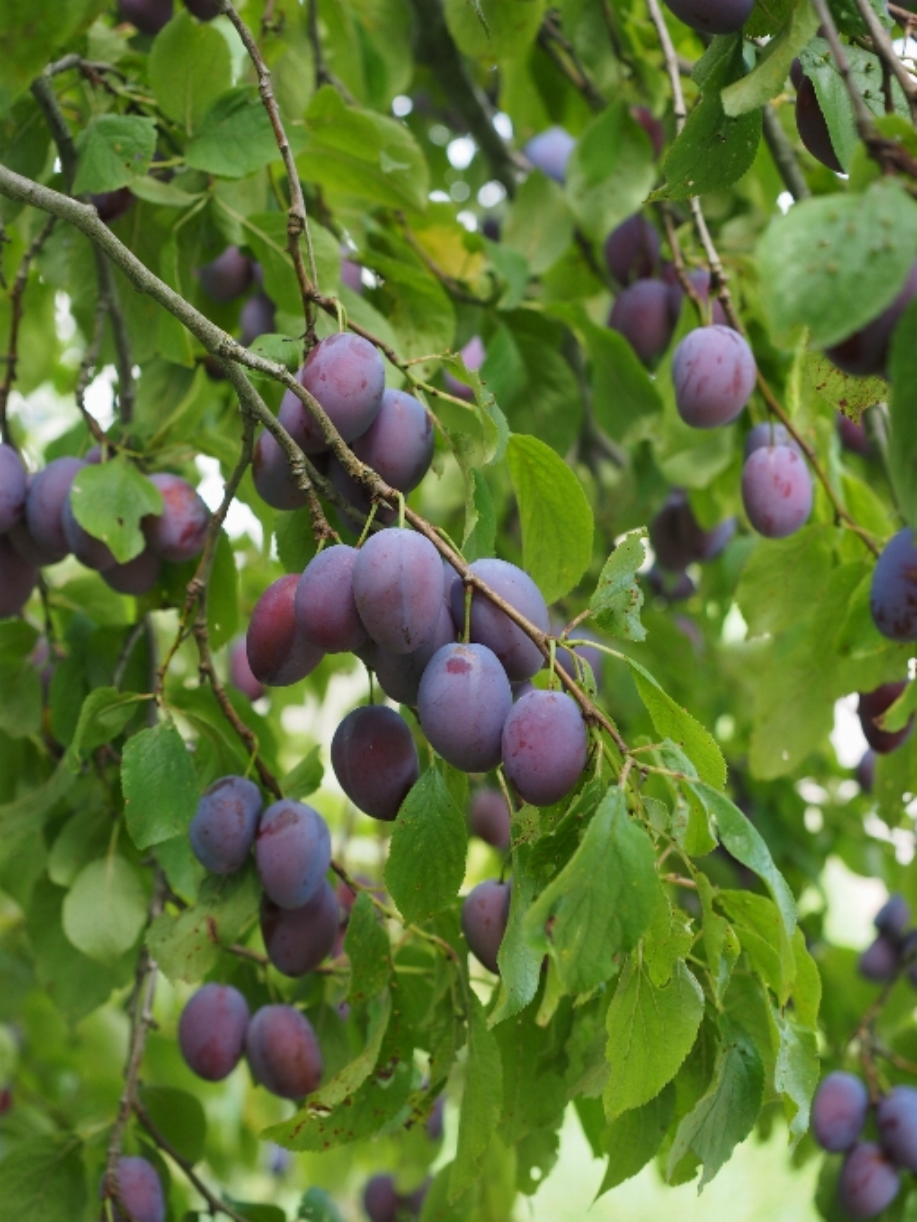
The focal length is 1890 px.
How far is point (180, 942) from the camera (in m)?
0.781
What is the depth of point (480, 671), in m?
0.604
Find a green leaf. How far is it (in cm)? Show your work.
Location: (597, 899)
Edge pixels: (565, 989), (623, 791)
Span in pixels = √((623 - 565)² + (989 - 791)²) = 206 px
Real span ≈ 6.1 cm
Depth = focal length · real span / span in pixels = 1890 · 6.1 / 206 = 56.0 cm
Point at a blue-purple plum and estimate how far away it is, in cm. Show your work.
Location: (464, 707)
Edge pixels: (461, 646), (470, 771)
Span in pixels = √((470 - 461)² + (771 - 646)²) = 125 px
Real span ≈ 4.0 cm
Depth = focal length · real span / span in pixels = 1890 · 4.0 / 125 = 60.5 cm
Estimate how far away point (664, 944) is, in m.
0.611
